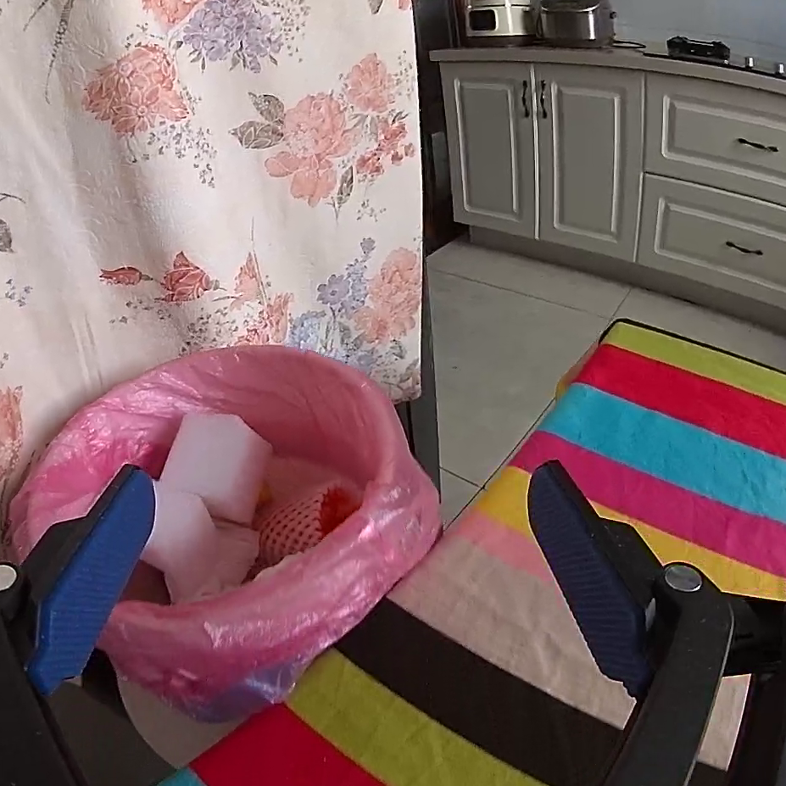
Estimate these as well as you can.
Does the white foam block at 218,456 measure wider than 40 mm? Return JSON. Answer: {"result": true}
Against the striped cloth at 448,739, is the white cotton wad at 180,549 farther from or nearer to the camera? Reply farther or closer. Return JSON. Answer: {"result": "farther"}
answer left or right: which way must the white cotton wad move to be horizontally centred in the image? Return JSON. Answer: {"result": "right"}
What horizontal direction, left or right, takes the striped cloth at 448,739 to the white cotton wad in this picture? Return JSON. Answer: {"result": "left"}
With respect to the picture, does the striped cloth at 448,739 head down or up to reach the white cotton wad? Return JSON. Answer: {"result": "up"}
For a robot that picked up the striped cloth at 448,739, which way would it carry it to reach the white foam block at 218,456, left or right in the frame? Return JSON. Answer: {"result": "left"}
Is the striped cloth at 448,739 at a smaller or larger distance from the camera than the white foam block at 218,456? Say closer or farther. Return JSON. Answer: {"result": "closer"}
